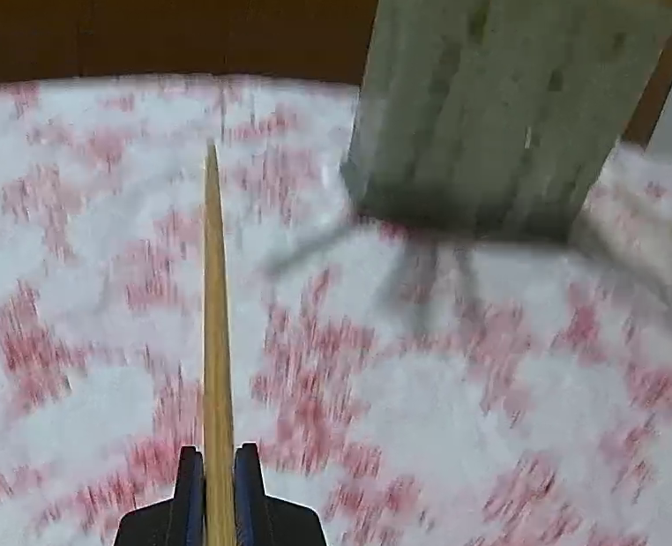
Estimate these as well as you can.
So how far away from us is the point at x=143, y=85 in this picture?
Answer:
32.3 centimetres.
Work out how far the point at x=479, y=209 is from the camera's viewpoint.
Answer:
26.1 centimetres.
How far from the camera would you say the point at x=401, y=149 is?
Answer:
23.1 centimetres.
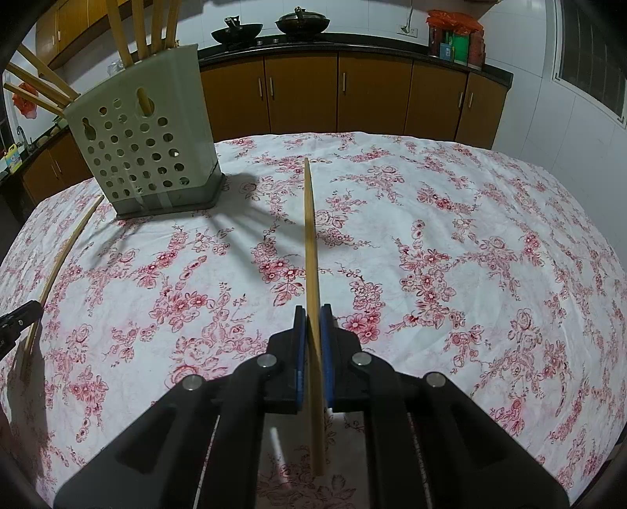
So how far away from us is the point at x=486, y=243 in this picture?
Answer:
16.5 centimetres.
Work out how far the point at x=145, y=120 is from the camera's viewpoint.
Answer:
12.5 centimetres.
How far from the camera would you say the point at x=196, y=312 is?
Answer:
13.1 centimetres.
